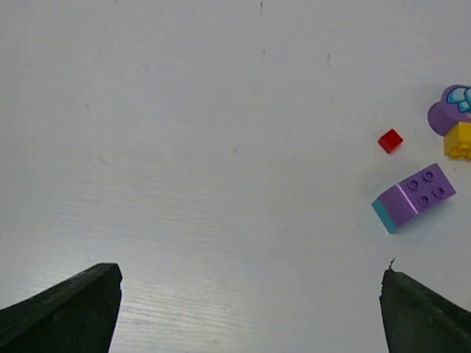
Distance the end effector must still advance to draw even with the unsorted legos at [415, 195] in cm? about 19.1 cm
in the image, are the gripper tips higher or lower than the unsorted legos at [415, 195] lower
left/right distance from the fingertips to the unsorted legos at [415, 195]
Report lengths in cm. 12.6 cm right
